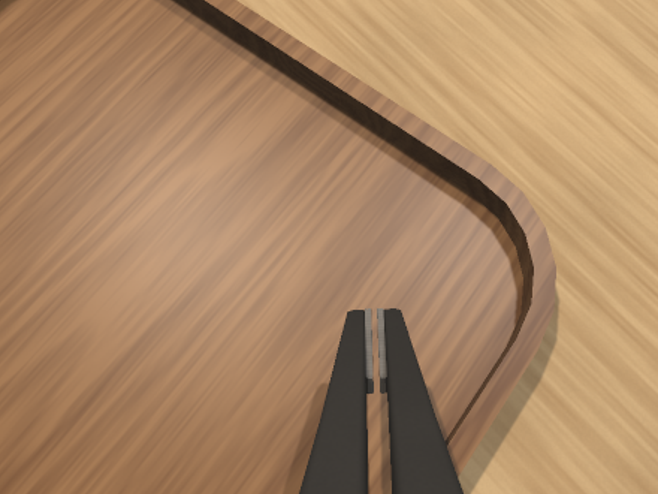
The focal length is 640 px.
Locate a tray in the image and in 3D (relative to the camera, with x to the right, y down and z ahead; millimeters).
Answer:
(162, 274), at (-50, 8, 196)

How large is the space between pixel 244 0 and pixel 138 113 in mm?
58

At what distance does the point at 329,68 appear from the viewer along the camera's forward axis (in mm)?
204

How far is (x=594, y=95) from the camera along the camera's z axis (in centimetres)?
21.5

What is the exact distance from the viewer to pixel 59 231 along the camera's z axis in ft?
0.66

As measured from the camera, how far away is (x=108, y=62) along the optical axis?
0.22 metres

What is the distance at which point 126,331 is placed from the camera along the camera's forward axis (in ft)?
0.62

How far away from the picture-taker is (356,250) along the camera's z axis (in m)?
0.20

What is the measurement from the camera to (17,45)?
22.4cm

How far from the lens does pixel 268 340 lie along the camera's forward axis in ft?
0.62

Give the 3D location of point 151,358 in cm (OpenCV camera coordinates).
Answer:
(-5.1, 3.2, 18.8)

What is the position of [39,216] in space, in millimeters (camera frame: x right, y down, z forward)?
(-89, -10, 203)
